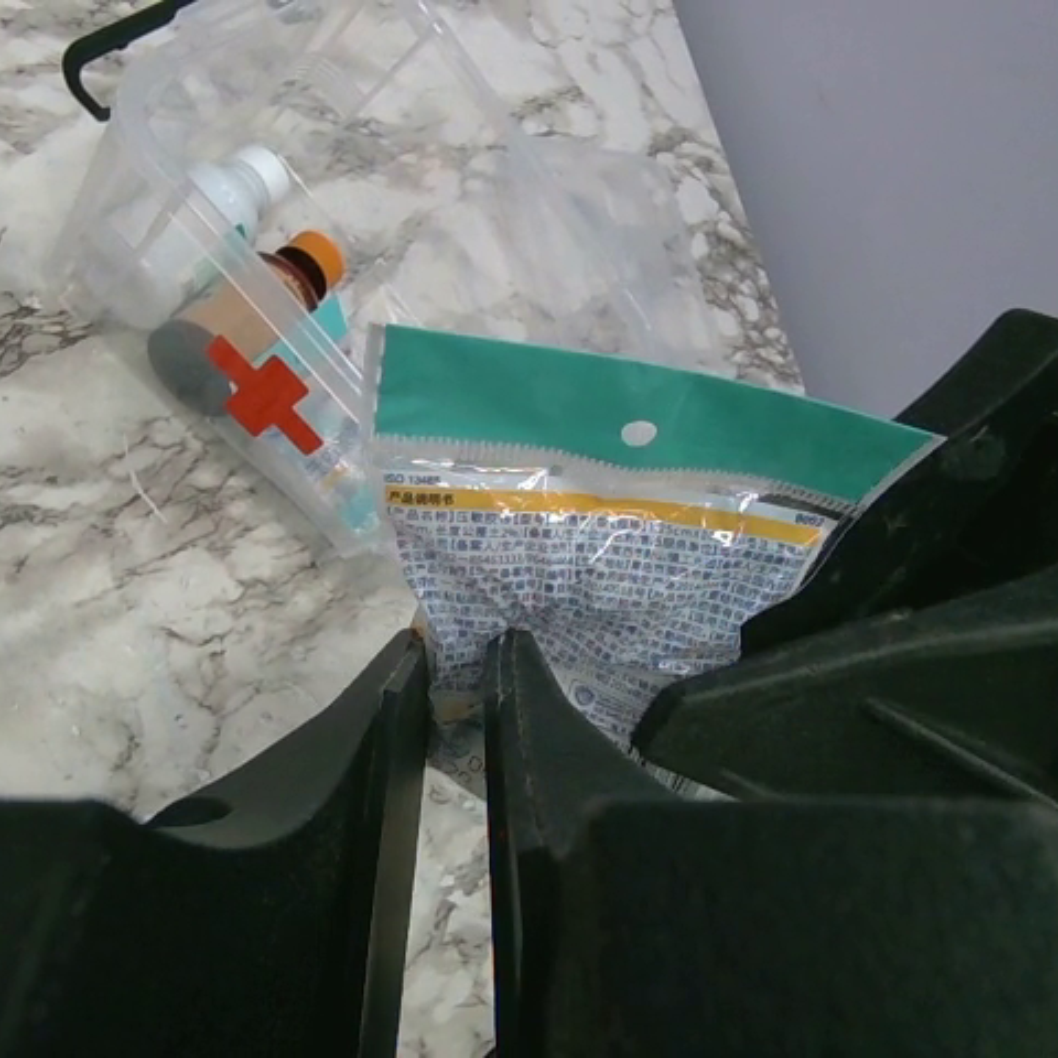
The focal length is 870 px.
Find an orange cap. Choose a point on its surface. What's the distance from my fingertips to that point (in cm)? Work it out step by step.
Where the fingertips would meet: at (457, 648), depth ≈ 14.9 cm
Orange cap: at (311, 243), depth ≈ 40.1 cm
Forward = object depth − fingertip depth = 40.1 − 14.9 = 25.2 cm
Right of the fingertips ≈ -8.0 cm
Down from the fingertips ≈ -15.7 cm
Total distance = √(forward² + right² + down²) = √(25.2² + (-8.0)² + (-15.7)²) = 30.7 cm
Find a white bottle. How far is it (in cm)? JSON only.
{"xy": [162, 265], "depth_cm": 32.2}
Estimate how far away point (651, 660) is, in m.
0.148
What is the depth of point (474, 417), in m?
0.116
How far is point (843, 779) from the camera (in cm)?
14.0
